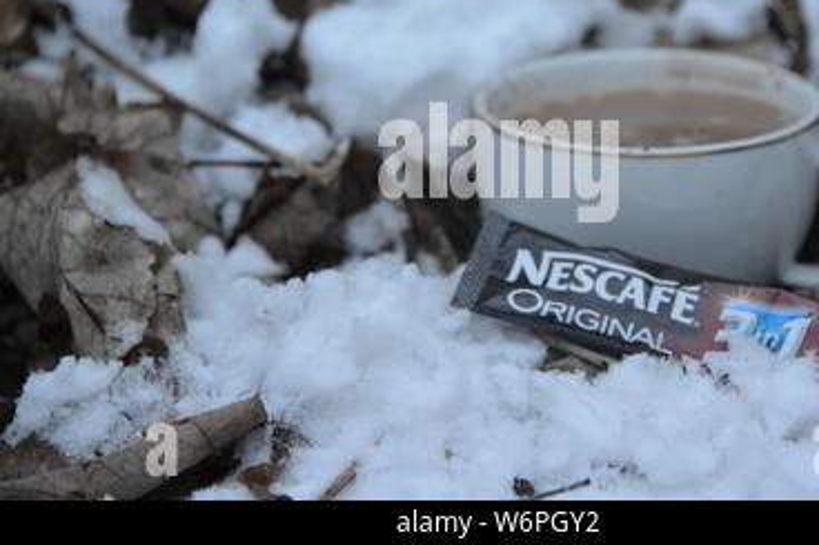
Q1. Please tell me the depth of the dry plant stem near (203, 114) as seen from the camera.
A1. Approximately 0.501 meters.

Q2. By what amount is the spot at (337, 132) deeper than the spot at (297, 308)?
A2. Around 0.077 meters, I think.

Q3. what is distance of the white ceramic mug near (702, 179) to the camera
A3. That's 0.443 meters.

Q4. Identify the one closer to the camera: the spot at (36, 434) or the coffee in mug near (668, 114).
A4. That's the spot at (36, 434).

